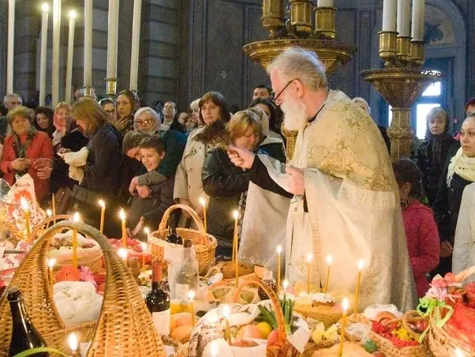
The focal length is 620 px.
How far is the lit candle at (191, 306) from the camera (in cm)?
205.7
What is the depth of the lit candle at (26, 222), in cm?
330.7
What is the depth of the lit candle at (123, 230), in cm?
273.4
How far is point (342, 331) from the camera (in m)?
1.827
